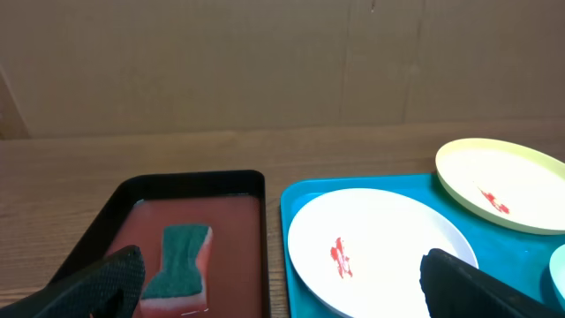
Input: Identify whichever of the spot at pixel x=438, y=26 and the white plate at x=371, y=247 lies farther from the camera. Reply in plain English.
Output: The spot at pixel x=438, y=26 is farther.
Input: What's the camera depth reading for the spot at pixel x=120, y=108 in mm? No need to be exact. Reply in plain English.
Output: It's 590 millimeters away.
Input: Is the spot at pixel x=16, y=155 more remote from the camera than the spot at pixel x=455, y=187?
Output: Yes.
Input: From this vantage point, how far off is the spot at pixel x=335, y=126 in mm? No need to be exact. Reply in plain English.
Output: Estimated at 629 millimeters.
Input: Give me the direct distance from the spot at pixel x=438, y=26 to the white plate at x=371, y=247. (Unit: mm) No need to be exact. Reply in plain English.
Output: Around 479 millimeters, point to point.
Input: Checking: how far is the spot at pixel x=149, y=190 from my camera right now in mm? No need to be exact. Reply in plain English.
Output: Around 387 millimeters.
